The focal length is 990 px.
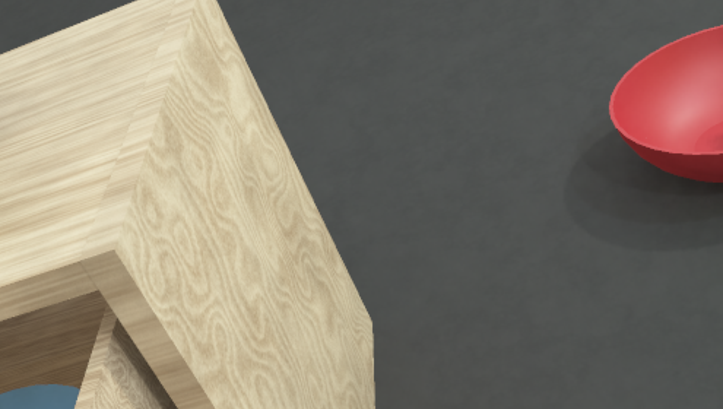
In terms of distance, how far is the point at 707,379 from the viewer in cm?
65.4

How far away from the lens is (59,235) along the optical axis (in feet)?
1.397

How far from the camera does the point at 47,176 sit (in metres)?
0.483

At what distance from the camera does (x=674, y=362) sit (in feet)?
2.212
